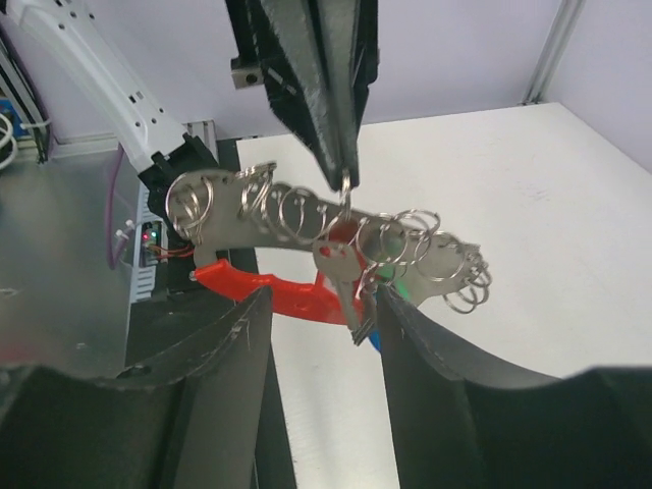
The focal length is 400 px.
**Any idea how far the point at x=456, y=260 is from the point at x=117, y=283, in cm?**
Roughly 47.1 centimetres.

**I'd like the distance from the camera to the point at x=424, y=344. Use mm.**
Roughly 91 millimetres.

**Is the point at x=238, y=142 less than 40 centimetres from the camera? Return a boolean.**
False

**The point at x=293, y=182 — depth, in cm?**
Roughly 65.8 centimetres.

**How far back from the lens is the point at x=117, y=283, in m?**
Roughly 0.518 metres.

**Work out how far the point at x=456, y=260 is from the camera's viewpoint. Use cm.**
Roughly 19.1 centimetres.

